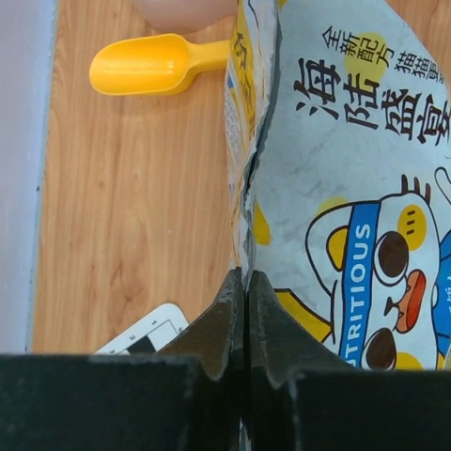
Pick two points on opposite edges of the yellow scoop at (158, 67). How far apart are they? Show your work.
Physical span ≈ 6.0 cm
Edges: (158, 35), (159, 93)
Span in the image = √((159 − 158)² + (93 − 35)²) = 58 px
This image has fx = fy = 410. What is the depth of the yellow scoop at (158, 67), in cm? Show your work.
Depth = focal length × physical span / span in the image = 410 × 6.0 / 58 = 42.4 cm
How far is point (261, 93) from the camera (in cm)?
14.4
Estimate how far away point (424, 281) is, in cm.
20.9
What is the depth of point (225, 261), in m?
0.442
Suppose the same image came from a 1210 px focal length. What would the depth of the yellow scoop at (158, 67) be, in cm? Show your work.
Depth = focal length × physical span / span in the image = 1210 × 6.0 / 58 = 125.2 cm
